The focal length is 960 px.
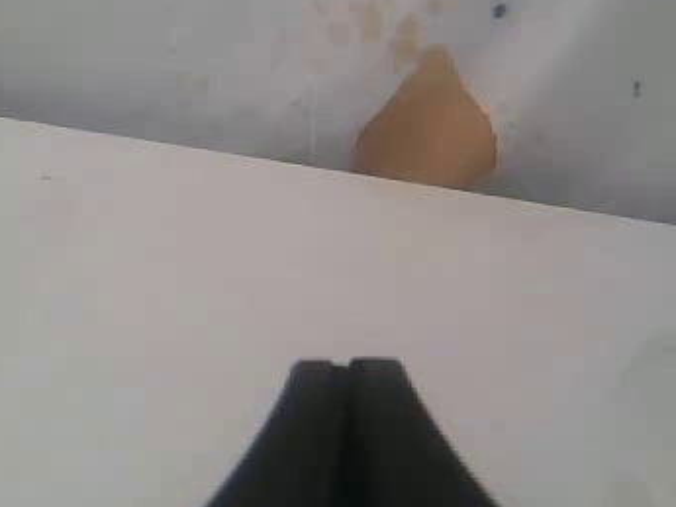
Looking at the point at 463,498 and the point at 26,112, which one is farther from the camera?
the point at 26,112

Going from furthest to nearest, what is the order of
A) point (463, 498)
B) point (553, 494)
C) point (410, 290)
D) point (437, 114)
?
1. point (437, 114)
2. point (410, 290)
3. point (553, 494)
4. point (463, 498)

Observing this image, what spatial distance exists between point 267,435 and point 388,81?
642 mm

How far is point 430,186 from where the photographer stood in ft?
2.268

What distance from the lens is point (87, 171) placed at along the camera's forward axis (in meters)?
0.624

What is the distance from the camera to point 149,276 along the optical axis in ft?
1.699

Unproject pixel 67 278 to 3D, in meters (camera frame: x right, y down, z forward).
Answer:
(-0.141, 0.013, 0.505)

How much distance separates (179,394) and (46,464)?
69 mm

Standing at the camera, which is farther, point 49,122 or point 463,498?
point 49,122

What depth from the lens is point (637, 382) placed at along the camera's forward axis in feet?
1.643

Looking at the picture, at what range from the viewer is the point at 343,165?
2.469 feet

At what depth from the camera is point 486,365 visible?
494 millimetres

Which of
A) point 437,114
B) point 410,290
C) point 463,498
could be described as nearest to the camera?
point 463,498

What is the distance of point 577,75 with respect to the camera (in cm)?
71.2

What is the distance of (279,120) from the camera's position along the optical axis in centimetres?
73.4

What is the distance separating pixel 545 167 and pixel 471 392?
325 millimetres

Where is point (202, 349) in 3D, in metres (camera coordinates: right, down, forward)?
(-0.065, 0.046, 0.468)

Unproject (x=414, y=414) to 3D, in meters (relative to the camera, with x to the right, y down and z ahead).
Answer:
(0.008, 0.016, 0.101)

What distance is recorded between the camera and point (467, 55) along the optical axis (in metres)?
0.710

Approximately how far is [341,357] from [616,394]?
0.137m

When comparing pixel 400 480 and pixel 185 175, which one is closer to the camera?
pixel 400 480

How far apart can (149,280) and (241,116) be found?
24.8cm

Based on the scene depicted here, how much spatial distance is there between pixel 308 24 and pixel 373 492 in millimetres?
635
